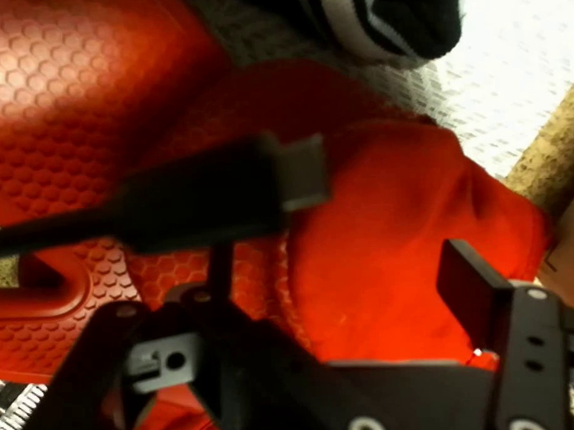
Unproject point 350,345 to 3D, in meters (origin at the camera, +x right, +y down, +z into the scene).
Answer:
(0.024, 0.050, 0.178)

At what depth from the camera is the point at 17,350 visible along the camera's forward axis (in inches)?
7.38

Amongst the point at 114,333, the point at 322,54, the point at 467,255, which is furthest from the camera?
the point at 322,54

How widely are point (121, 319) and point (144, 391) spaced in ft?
0.068

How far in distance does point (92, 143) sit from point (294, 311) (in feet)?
0.334

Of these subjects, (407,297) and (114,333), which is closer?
(114,333)

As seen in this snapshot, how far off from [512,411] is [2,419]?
32.5cm

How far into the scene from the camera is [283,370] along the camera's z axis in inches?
3.39

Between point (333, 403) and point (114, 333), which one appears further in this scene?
point (114, 333)

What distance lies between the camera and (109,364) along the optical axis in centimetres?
9.1

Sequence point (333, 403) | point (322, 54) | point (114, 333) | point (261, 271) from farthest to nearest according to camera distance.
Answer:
point (322, 54) > point (261, 271) > point (114, 333) > point (333, 403)

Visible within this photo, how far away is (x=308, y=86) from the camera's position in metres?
0.183

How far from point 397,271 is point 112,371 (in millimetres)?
113

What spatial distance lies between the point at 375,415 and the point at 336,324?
100 millimetres

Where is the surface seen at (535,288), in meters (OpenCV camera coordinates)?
(0.067, 0.020, 0.129)

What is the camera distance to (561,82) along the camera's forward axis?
0.253 metres

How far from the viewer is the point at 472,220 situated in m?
0.187

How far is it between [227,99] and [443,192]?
8.9 cm

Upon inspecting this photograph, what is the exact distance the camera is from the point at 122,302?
0.109 metres

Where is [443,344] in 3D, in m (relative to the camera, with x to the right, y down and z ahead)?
(0.064, 0.053, 0.192)

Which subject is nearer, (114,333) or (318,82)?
(114,333)

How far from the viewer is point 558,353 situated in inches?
3.72

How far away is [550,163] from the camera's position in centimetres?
27.0
